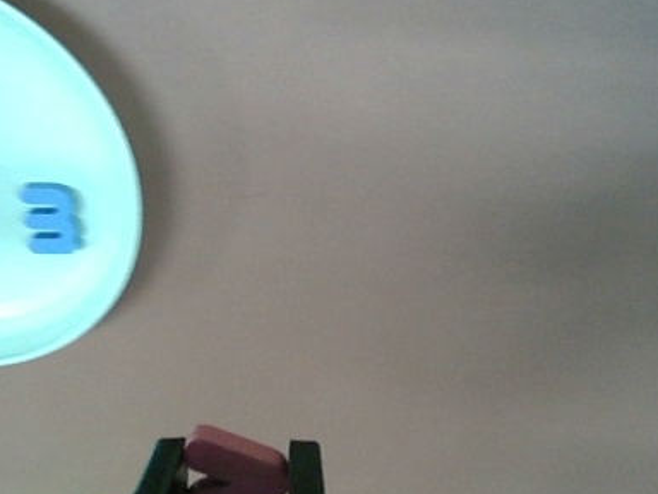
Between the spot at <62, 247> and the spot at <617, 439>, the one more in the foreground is the spot at <62, 247>.
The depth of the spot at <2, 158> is 30.6 cm.
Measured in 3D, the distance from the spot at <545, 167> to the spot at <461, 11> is 8.9 cm.
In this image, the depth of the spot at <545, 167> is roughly 33.3 cm.
